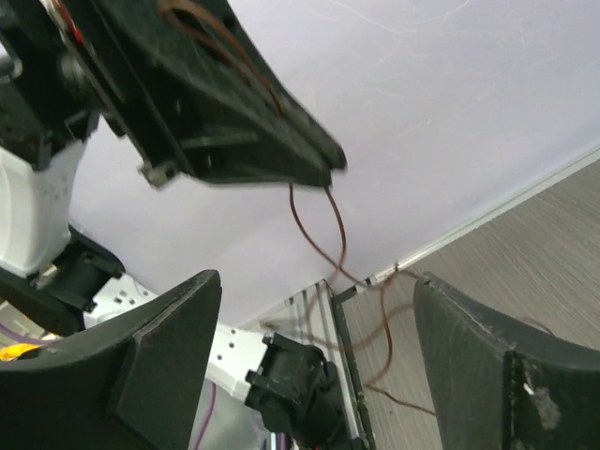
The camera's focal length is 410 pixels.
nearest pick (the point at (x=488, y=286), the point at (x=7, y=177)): the point at (x=7, y=177)
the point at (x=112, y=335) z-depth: 88 millimetres
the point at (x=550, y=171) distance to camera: 720 millimetres
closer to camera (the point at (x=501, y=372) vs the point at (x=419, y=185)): the point at (x=501, y=372)
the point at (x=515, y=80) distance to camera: 643 millimetres
